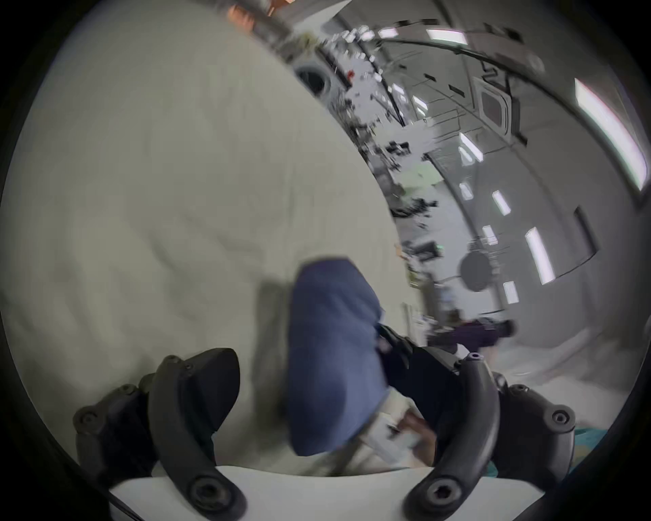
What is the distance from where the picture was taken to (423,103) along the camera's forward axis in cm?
524.1

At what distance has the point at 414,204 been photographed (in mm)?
4723

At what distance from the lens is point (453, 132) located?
525.3 cm

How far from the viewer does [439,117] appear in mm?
4979

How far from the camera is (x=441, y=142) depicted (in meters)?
5.561
